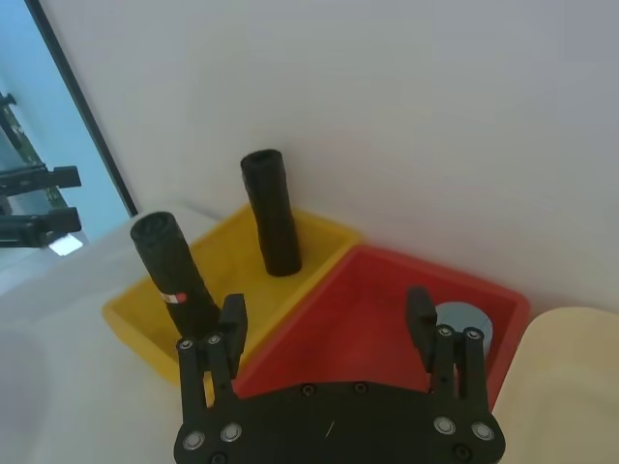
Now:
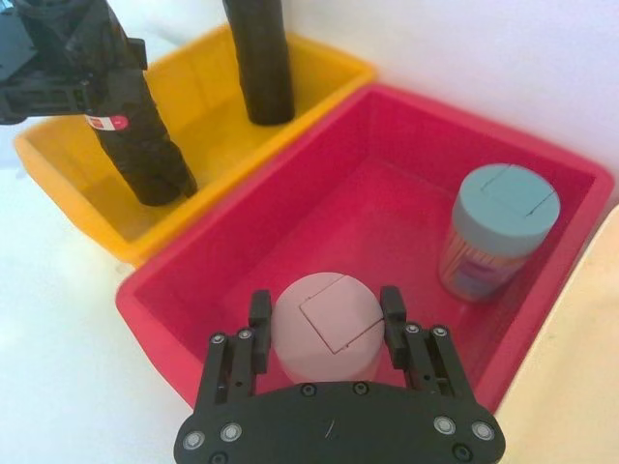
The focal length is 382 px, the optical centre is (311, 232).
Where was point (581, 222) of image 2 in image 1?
[511, 337]
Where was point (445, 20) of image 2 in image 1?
[402, 206]
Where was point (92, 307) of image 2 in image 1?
[157, 439]
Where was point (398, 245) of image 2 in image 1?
[394, 363]
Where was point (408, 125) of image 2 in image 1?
[388, 273]
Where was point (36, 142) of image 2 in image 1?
[116, 308]
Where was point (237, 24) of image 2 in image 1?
[261, 213]
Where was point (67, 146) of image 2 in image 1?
[135, 307]
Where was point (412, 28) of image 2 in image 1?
[381, 209]
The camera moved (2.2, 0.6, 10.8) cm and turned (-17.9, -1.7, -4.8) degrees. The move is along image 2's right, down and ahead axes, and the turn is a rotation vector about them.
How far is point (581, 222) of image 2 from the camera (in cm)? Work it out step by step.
Same point in image 1: (511, 337)
Lens distortion: small
With the camera's turn undone = (511, 337) rotated by (17.9, 1.7, 4.8) degrees = (513, 232)
Parallax in x = 513 − 581 = -68 px
Pixels from centre = 513 − 311 = 202 px
Depth = (focal length × move right − pixels from centre × move ahead) ÷ parallax = (382 × 2.2 − 202 × 10.8) ÷ (-68) = (840.4 − 2181.6) ÷ (-68) = -1341.2 ÷ (-68) = 19.7 cm
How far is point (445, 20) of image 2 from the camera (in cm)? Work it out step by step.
Same point in image 1: (402, 206)
Lens distortion: small
With the camera's turn undone = (402, 206) rotated by (17.9, 1.7, 4.8) degrees = (428, 88)
Parallax in y = 88 − 20 = 68 px
Pixels from centre = 88 − 232 = -144 px
Depth = (focal length × move down − pixels from centre × move ahead) ÷ parallax = (382 × 0.6 − (-144) × 10.8) ÷ 68 = (229.2 − (-1555.2)) ÷ 68 = 1784.4 ÷ 68 = 26.2 cm
